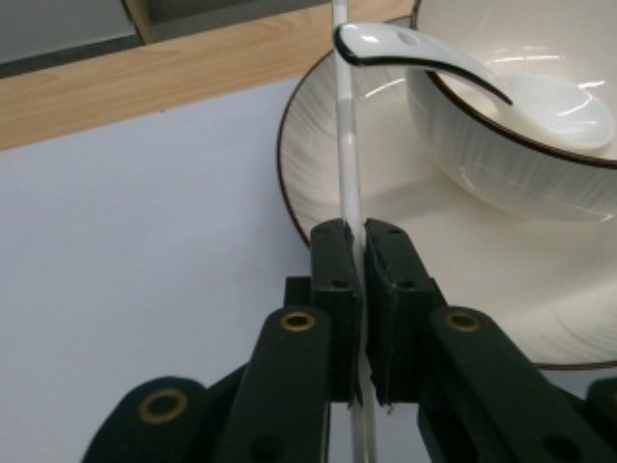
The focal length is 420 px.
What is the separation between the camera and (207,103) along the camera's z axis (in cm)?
23.3

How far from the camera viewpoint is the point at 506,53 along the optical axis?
0.167 metres

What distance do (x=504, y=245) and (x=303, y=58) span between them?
18.0cm

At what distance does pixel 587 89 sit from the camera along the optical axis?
0.170m

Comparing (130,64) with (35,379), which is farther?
(130,64)

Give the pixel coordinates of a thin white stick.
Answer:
(348,145)

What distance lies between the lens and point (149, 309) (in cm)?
17.3

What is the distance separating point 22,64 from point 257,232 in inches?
54.68

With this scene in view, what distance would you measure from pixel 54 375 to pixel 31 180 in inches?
4.18

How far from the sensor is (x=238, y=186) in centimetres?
20.3

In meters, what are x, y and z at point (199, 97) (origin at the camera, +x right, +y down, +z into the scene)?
(-0.069, -0.085, 0.264)

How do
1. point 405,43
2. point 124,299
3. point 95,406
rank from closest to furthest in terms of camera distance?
point 405,43
point 95,406
point 124,299

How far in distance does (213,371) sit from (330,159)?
10.3 cm

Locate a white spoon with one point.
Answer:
(482, 81)

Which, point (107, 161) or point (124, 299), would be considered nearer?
point (124, 299)

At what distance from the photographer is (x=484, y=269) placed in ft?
0.536

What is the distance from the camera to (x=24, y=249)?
0.193 meters

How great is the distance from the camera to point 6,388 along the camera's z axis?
16.1 centimetres

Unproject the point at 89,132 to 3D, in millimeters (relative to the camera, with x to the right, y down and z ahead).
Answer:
(-120, -54, 229)
